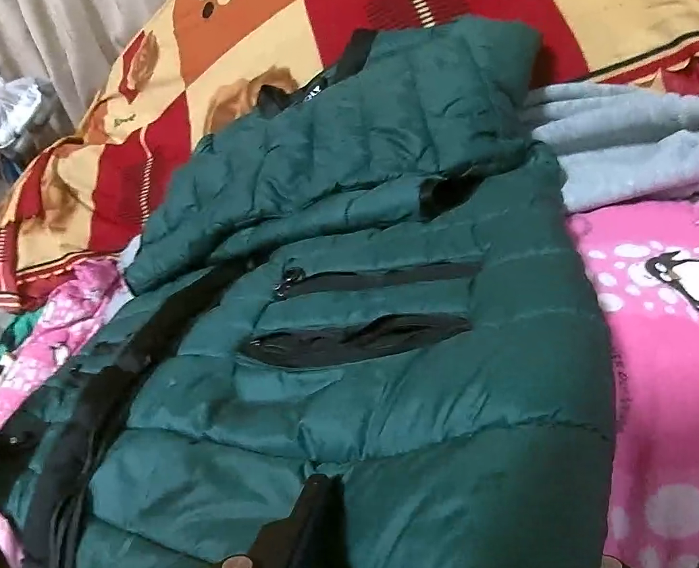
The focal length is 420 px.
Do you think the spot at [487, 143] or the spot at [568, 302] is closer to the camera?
The closer one is the spot at [568, 302].

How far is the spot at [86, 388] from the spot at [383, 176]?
It's about 9.4 in.

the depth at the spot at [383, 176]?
11.2 in or so.

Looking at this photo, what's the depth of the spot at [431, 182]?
About 9.7 in.

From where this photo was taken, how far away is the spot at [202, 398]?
Its depth is about 6.4 in.

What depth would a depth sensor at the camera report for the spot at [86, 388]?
8.7 in, roughly.

